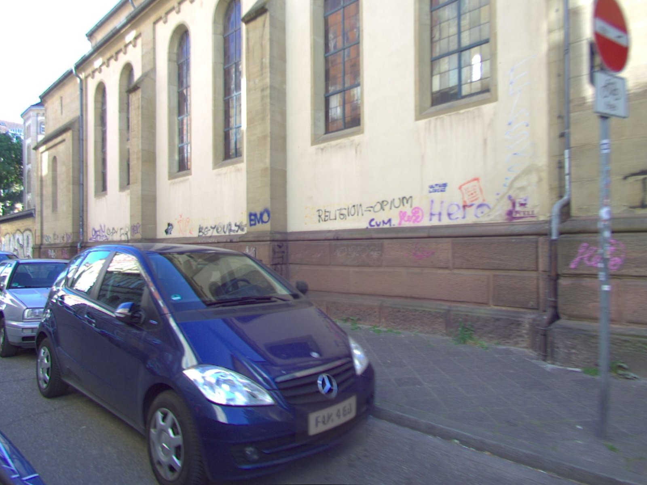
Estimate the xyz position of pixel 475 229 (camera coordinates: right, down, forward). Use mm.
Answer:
(2266, -183, 6060)

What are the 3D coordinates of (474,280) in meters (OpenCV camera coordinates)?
(2.23, 0.54, 5.98)

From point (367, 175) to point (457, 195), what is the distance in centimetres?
177

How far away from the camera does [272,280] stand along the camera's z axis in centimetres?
399

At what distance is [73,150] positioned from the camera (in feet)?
54.4

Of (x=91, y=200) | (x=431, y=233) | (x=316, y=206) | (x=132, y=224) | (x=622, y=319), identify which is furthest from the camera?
(x=91, y=200)

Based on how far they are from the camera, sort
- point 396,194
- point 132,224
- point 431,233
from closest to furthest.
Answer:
point 431,233 < point 396,194 < point 132,224

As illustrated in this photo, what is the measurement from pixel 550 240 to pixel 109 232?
14.8 meters

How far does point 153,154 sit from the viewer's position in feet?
41.7

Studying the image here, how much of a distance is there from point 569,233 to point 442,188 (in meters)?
2.05

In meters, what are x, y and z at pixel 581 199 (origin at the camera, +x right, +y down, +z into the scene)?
(3.06, -0.50, 4.82)

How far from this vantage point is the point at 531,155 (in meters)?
5.62

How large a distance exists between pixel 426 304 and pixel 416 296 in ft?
0.76

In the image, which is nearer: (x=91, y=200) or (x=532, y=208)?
(x=532, y=208)

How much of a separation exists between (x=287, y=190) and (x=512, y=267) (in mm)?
4841

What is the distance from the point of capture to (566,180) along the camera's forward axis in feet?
17.2

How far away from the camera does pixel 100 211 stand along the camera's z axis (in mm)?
15753

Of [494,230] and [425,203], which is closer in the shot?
[494,230]

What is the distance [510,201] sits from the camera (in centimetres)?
583

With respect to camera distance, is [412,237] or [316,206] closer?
[412,237]

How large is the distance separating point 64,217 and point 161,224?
7.85m

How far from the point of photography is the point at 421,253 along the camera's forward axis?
257 inches

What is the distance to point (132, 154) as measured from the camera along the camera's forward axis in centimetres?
1277
